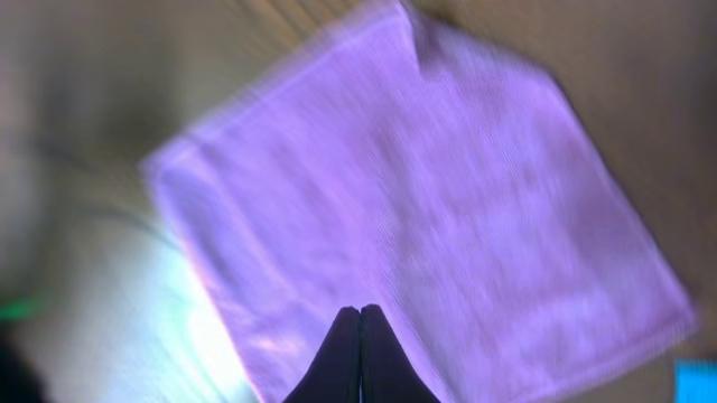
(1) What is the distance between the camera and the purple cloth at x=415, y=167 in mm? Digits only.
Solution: 268
